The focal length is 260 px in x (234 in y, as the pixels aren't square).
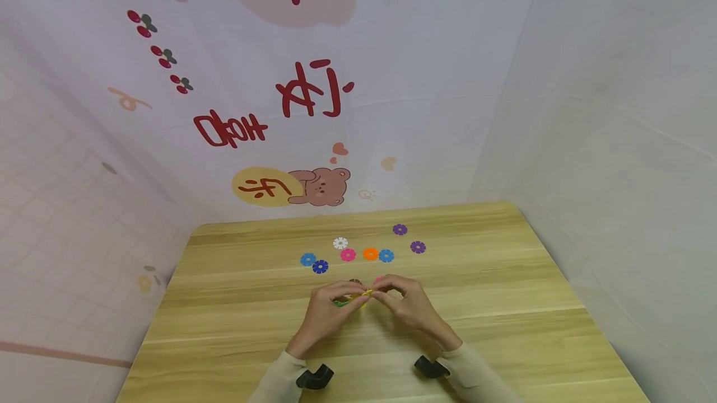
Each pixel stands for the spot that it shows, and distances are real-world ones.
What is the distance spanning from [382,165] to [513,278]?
1.516ft

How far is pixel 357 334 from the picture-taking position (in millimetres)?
582

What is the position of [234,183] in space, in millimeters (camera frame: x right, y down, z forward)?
(-325, -51, 678)

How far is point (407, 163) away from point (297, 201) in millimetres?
329

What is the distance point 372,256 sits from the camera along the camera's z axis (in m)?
0.712

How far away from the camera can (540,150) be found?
0.634 metres

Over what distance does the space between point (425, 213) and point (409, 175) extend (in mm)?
161

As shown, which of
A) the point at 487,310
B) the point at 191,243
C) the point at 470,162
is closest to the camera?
the point at 487,310

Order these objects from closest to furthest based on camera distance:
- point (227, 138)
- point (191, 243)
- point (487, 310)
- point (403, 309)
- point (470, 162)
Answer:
point (403, 309) → point (227, 138) → point (487, 310) → point (470, 162) → point (191, 243)

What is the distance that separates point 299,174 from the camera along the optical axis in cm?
66.7

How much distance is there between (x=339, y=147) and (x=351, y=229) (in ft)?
0.955

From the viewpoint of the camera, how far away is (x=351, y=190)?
750 millimetres

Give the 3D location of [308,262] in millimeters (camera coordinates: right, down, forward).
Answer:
(-139, 186, 708)

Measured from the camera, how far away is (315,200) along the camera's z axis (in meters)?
0.746

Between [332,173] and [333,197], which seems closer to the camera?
[332,173]

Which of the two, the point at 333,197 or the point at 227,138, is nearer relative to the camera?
the point at 227,138

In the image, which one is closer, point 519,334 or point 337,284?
point 337,284

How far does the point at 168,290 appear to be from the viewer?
0.664 meters

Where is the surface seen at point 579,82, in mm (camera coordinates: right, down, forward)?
(430, -258, 512)

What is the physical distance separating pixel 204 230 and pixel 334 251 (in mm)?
413

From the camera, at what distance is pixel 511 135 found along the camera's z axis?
2.039 feet

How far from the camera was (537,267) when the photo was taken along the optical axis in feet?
2.234

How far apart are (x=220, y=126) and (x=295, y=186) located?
0.235m
